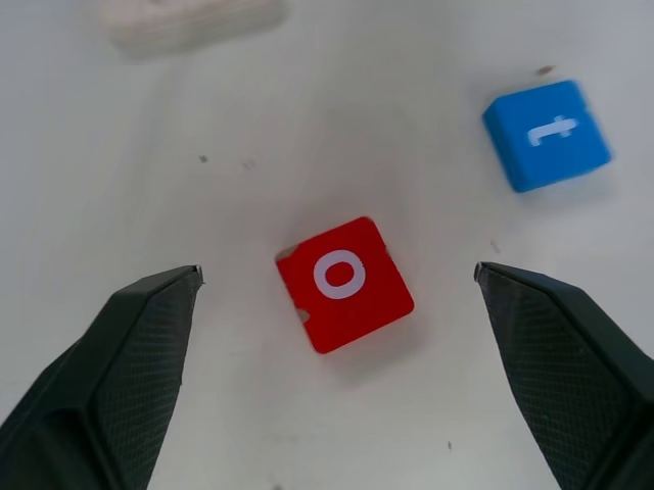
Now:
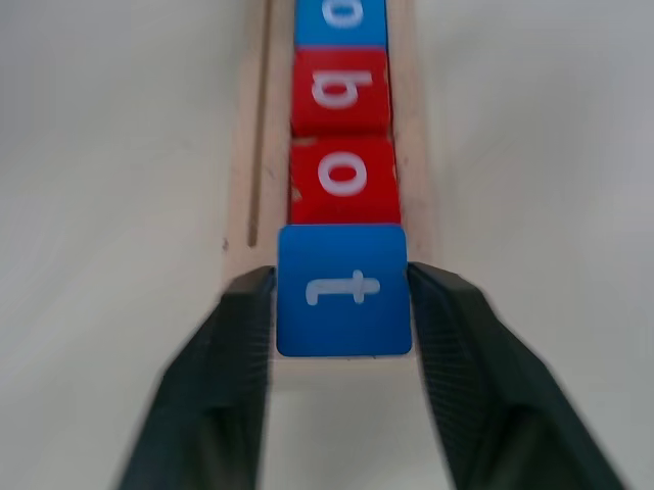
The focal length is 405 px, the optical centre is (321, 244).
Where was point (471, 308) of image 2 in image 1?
on the gripper
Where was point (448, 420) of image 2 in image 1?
on the gripper
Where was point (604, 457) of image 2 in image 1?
on the gripper
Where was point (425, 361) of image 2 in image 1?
on the gripper
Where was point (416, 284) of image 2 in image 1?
on the gripper
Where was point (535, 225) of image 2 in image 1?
out of view
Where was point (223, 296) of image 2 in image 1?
on the gripper
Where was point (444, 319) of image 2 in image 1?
on the gripper
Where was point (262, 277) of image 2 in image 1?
on the gripper
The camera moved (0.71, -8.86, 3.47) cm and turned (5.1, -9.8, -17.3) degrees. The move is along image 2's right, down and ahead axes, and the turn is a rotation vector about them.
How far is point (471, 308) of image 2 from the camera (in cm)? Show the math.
In image 1: it moves with the camera, so can't triangulate
Depth by eye ≈ 7.1 cm
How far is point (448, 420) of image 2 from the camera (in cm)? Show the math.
In image 1: it moves with the camera, so can't triangulate
Depth by eye ≈ 7.7 cm
